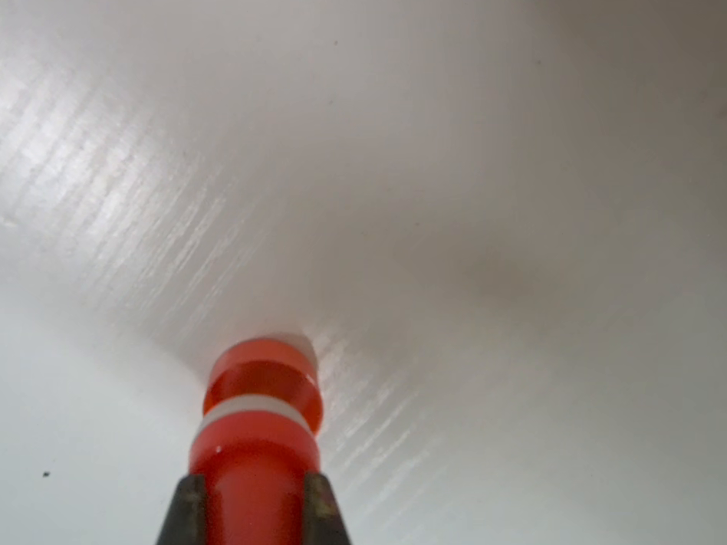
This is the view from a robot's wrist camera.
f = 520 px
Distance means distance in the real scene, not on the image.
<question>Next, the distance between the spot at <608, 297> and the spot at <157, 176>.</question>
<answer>around 10.3 centimeters</answer>
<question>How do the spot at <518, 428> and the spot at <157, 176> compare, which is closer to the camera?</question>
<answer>the spot at <157, 176></answer>
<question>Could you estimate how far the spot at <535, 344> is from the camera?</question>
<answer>around 13.3 centimeters</answer>
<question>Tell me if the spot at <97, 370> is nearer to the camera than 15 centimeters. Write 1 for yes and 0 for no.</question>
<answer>1</answer>
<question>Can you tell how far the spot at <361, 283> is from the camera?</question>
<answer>around 11.7 centimeters</answer>
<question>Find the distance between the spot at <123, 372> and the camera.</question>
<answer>around 11.3 centimeters</answer>
